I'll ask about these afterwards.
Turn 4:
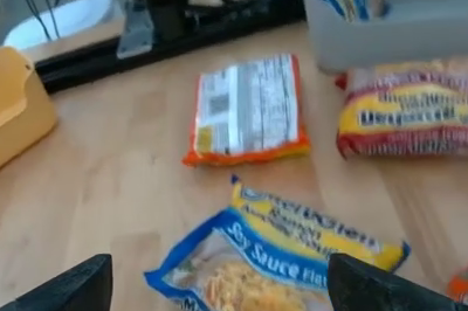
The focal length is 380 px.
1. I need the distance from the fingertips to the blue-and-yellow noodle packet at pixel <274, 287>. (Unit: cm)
I'd put it at 12.0 cm.
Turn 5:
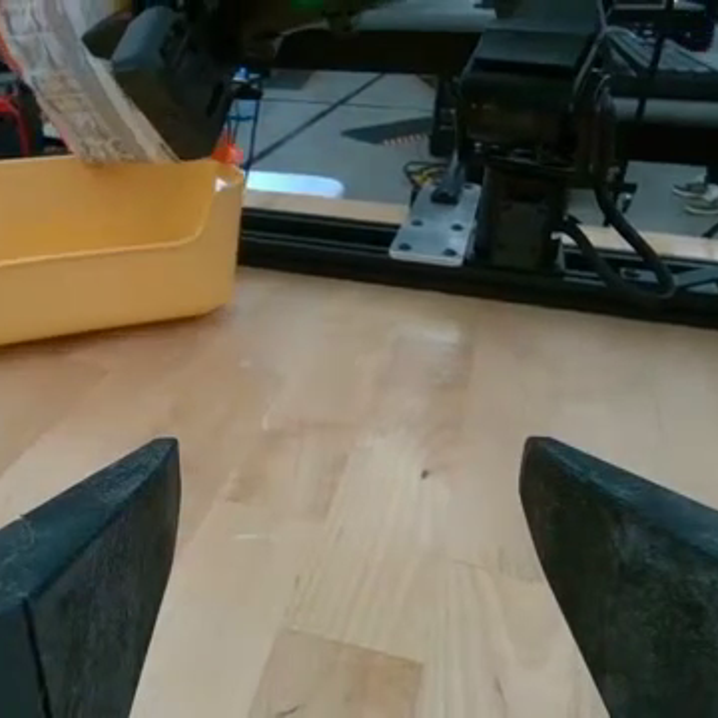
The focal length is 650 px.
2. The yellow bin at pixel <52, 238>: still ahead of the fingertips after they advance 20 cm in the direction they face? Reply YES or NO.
YES
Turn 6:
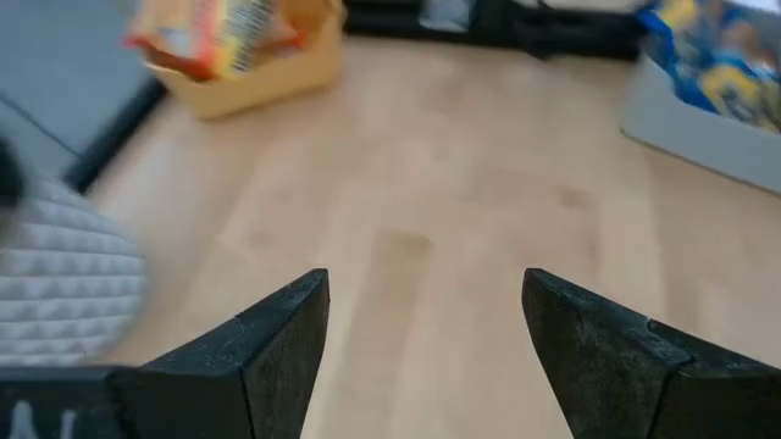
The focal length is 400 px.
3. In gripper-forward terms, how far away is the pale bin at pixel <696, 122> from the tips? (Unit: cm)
25.2 cm.
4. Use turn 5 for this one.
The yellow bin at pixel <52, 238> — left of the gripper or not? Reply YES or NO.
YES
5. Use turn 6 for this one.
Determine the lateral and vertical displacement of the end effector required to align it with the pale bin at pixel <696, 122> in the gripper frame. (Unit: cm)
Move 25.0 cm right and 2.2 cm up to align with the pale bin at pixel <696, 122>.
